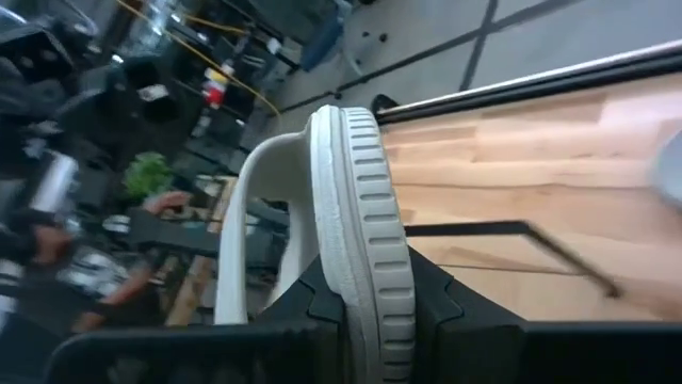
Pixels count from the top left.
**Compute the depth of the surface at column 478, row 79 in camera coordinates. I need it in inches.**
about 73.3 inches

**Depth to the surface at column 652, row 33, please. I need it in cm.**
about 123.8 centimetres

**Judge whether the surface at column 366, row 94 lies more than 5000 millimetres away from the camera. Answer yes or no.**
no

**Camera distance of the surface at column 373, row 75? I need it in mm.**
about 2858 millimetres

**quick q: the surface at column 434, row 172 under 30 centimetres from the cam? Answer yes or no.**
no

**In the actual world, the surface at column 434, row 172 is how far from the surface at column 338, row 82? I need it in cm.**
about 292.9 centimetres

